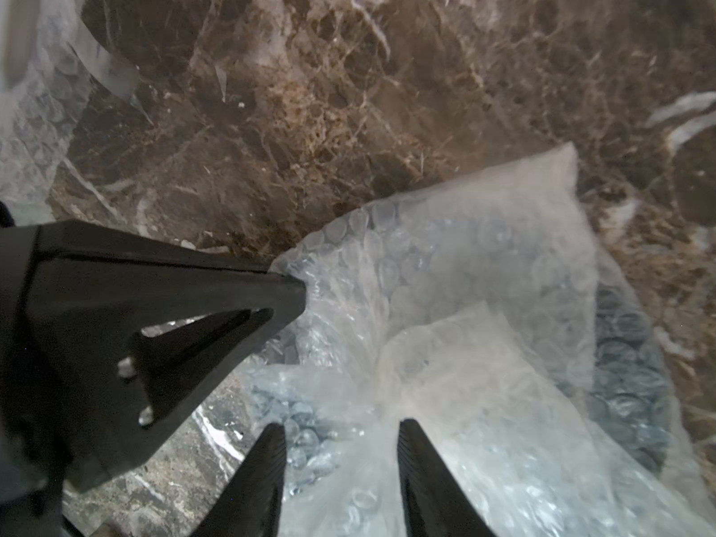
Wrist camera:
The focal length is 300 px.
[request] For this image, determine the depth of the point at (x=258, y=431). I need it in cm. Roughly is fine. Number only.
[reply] 16
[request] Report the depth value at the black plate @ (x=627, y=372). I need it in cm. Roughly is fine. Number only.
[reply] 12
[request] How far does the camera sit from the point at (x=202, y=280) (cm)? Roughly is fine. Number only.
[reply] 9
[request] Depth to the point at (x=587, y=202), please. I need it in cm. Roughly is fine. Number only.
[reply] 11
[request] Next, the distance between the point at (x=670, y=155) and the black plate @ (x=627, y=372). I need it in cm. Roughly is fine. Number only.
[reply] 7
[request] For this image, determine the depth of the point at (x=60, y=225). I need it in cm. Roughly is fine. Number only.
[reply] 8
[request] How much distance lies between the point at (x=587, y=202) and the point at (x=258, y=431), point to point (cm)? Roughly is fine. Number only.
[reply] 18
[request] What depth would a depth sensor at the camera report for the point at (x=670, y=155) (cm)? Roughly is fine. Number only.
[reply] 11
